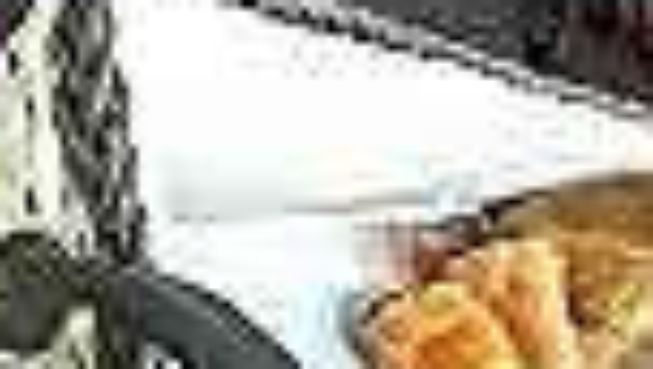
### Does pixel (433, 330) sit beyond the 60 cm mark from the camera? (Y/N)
N

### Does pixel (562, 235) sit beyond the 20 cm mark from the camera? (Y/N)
Y

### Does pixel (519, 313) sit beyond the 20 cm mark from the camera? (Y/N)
Y

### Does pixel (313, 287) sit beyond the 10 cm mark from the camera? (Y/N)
Y

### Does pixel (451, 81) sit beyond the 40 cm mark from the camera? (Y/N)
N

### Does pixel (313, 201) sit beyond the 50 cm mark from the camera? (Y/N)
N

